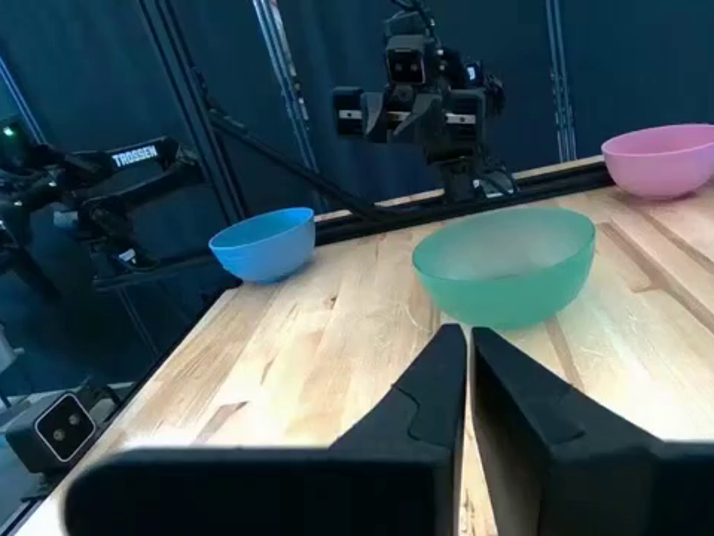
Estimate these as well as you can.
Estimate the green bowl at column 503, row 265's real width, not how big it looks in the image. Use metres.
0.148 metres
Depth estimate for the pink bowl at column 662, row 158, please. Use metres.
0.582 metres
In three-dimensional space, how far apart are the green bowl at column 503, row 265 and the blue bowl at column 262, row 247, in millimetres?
316 millimetres
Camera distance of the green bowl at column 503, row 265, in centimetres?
52.5 centimetres
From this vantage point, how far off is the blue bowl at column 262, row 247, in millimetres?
629 millimetres
